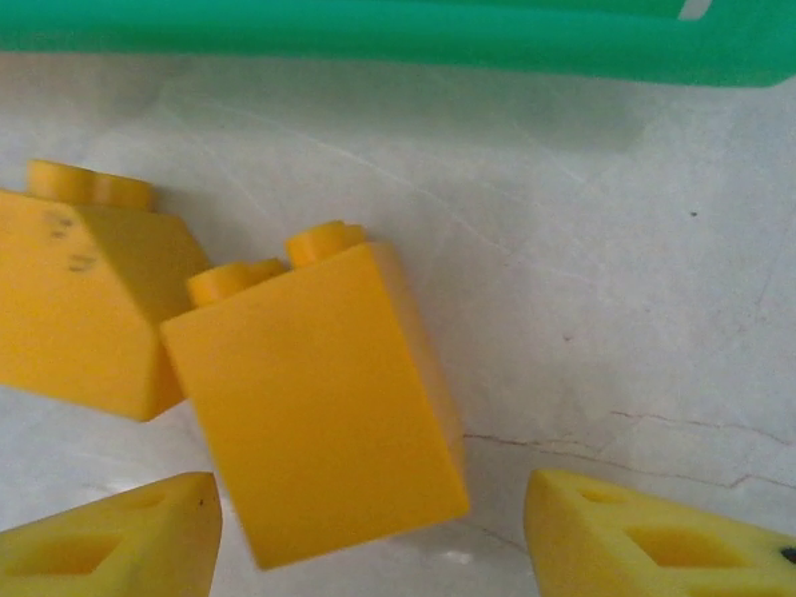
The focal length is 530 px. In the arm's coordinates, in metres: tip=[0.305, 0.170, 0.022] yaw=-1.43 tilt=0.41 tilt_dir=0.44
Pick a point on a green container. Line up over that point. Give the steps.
Green container: pixel (619, 28)
Going straight down, the gripper lands at: (370, 498)
Gap right in the image ≈ 0.033 m
Gap up in the image ≈ 0.067 m
Image right, in the arm's axes = (cos(yaw), sin(yaw)) = (cos(-1.43), sin(-1.43)) = (0.140, -0.990)
Image up, in the arm's axes = (-sin(yaw), cos(yaw)) = (0.990, 0.140)
Move = gap right × image right + gap up × image up = 0.033 × (0.140, -0.990) + 0.067 × (0.990, 0.140) = (0.071, -0.023) m
Goal = tip + move = (0.305, 0.170) + (0.071, -0.023) = (0.376, 0.147) m
Length of the move = √(0.071² + (-0.023)²) = 0.075 m
Lined up before the move (within 0.02 m)? 0.075 ≥ 0.02, so no
